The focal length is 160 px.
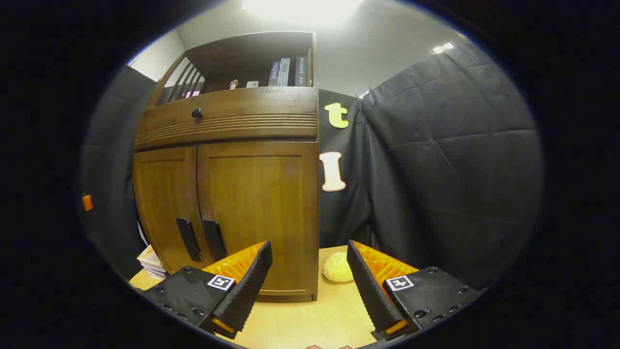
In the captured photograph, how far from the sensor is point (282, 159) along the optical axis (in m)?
0.32

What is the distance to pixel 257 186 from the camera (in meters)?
0.31

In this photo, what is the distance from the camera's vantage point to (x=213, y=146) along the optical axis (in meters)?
0.29

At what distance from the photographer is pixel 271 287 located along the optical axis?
0.34 m

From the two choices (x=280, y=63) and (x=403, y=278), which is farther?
(x=280, y=63)

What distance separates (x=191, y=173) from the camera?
0.938 feet

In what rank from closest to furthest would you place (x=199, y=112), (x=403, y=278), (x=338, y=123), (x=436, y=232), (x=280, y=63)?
(x=403, y=278) < (x=199, y=112) < (x=280, y=63) < (x=436, y=232) < (x=338, y=123)

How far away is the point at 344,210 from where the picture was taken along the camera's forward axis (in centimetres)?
118.8

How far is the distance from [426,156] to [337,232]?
0.91 meters

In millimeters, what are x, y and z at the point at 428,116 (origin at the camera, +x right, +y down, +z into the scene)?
(626, -374, 583)

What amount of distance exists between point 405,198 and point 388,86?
0.92 m

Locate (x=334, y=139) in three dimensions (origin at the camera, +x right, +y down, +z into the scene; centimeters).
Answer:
(19.4, -35.5, 120.5)

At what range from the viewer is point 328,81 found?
47.45 inches

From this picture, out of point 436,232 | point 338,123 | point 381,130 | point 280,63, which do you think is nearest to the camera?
point 280,63

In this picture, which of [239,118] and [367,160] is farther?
[367,160]

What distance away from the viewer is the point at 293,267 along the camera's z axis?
0.34 metres

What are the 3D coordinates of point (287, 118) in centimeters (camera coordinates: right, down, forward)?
(-5.2, -15.0, 31.8)

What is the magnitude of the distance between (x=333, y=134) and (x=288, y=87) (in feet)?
3.06

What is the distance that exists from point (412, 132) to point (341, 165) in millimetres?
617

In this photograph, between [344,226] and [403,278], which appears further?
[344,226]

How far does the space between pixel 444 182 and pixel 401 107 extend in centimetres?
59.2

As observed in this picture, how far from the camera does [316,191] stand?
1.087ft

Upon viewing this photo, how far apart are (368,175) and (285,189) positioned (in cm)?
96.2
